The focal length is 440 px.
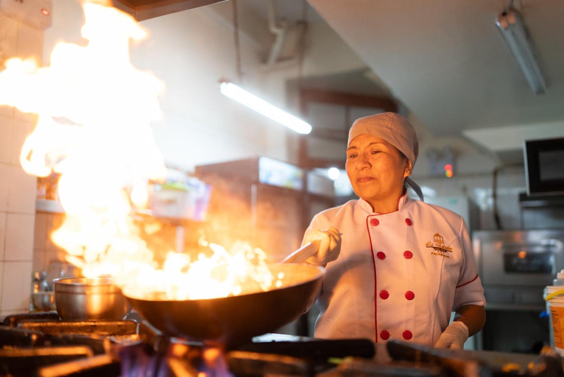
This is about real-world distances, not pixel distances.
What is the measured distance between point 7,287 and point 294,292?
2.14 metres

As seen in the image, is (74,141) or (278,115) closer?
(74,141)

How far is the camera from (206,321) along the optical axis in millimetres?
879

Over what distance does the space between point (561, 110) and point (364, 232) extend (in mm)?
3084

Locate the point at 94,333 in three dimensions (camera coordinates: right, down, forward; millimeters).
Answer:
(-495, 383, 1159)

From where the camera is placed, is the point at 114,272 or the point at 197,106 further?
the point at 197,106

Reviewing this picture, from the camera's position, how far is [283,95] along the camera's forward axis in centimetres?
629

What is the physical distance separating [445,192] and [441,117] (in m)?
1.80

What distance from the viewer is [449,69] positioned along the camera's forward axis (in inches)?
122

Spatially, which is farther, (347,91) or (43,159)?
(347,91)

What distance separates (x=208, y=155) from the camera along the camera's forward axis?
5285 millimetres

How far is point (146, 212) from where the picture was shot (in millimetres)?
3982

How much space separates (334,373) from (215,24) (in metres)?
5.59

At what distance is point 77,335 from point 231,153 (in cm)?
474

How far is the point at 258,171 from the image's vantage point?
4.61 m

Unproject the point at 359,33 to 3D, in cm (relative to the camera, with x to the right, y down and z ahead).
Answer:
(48, -95, 270)

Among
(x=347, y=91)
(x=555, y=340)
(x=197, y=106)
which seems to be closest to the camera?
(x=555, y=340)

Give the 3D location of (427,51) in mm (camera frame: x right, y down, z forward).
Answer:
(948, -893, 2873)

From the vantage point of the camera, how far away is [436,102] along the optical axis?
375 cm

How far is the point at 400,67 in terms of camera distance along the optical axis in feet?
10.3

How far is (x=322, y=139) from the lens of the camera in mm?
6141

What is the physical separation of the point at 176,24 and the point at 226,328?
4.80 meters

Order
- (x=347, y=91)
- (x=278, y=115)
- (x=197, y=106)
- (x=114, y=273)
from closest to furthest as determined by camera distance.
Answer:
(x=114, y=273) < (x=278, y=115) < (x=197, y=106) < (x=347, y=91)
